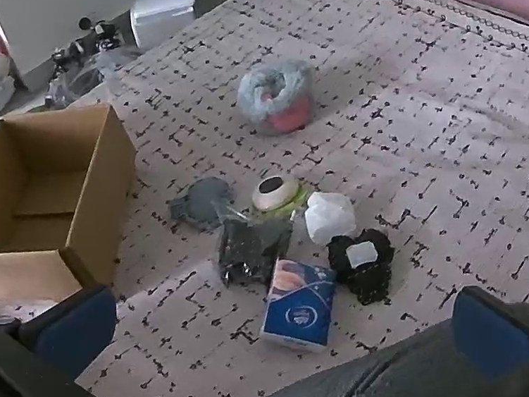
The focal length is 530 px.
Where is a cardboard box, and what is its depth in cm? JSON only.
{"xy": [34, 226], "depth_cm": 53.7}
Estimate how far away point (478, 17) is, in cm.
68.3
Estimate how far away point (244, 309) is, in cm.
43.7
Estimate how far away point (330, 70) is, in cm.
65.5
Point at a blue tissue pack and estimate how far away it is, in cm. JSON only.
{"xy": [301, 296], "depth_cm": 40.3}
